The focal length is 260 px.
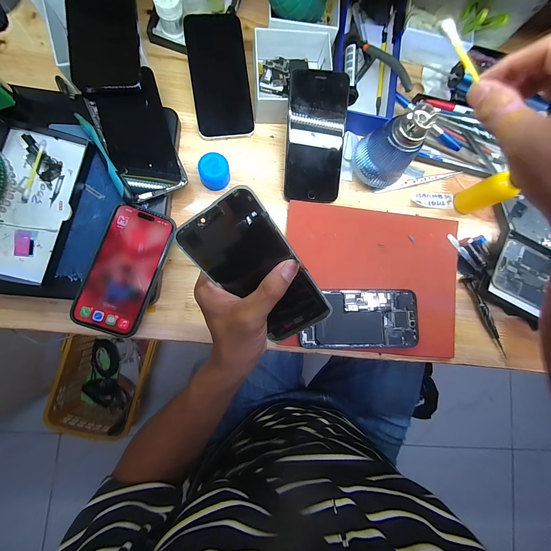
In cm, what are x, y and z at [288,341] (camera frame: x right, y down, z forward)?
(1.5, 8.6, 34.2)

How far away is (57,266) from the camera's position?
0.286 metres

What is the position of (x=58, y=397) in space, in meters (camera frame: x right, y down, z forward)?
(-0.637, 0.356, 0.739)

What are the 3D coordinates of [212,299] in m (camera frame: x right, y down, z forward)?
(-0.056, 0.021, 0.227)

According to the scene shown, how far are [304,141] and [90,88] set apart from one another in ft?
0.877

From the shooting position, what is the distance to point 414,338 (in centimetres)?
35.4

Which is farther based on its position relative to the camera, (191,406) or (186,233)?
(191,406)

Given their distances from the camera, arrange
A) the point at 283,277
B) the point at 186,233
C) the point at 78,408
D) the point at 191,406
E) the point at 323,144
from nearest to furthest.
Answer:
the point at 186,233 < the point at 283,277 < the point at 191,406 < the point at 323,144 < the point at 78,408

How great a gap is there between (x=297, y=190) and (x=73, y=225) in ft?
0.918

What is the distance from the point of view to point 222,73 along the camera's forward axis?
0.331 meters

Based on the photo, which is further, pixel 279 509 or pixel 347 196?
pixel 347 196

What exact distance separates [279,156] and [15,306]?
38.5 centimetres

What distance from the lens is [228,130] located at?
349 millimetres

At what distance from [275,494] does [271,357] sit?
8.69 inches

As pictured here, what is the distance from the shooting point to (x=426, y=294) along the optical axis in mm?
373

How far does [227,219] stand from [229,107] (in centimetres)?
23.1

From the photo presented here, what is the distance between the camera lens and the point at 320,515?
22.4 centimetres

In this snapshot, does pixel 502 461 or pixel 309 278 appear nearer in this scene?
pixel 309 278

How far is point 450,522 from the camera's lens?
0.717ft

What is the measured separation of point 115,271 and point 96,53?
252mm

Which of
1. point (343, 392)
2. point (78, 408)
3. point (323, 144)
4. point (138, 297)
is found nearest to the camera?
point (138, 297)

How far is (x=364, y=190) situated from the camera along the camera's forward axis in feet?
1.256

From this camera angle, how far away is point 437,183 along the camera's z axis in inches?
15.61
